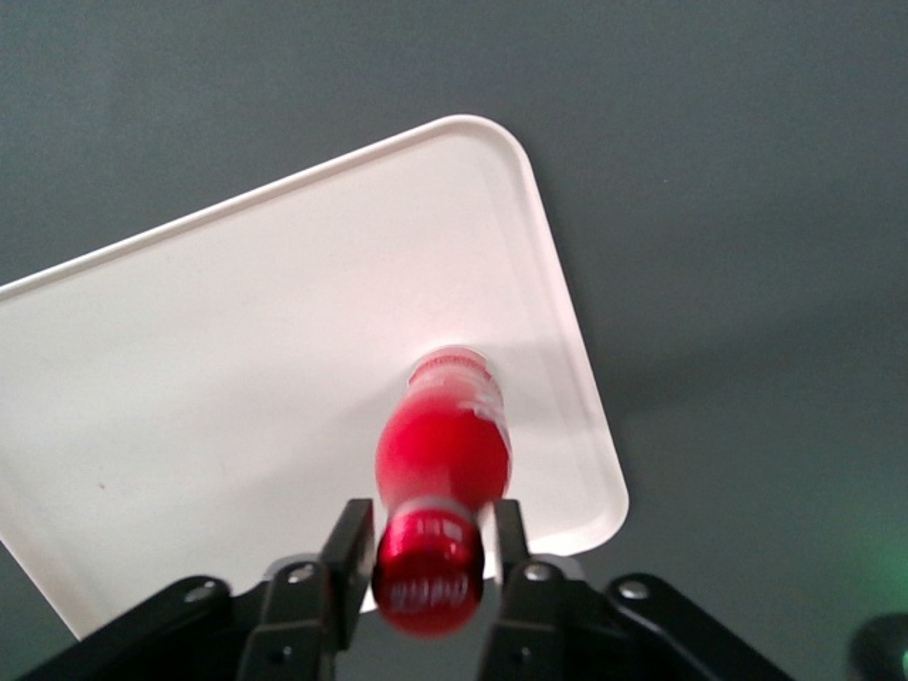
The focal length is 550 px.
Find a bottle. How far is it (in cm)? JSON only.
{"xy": [441, 454], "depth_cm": 16.4}
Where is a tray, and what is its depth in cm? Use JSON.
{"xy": [213, 356], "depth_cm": 29.8}
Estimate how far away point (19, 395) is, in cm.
30.3
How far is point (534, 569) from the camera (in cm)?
10.8
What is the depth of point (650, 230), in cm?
28.1
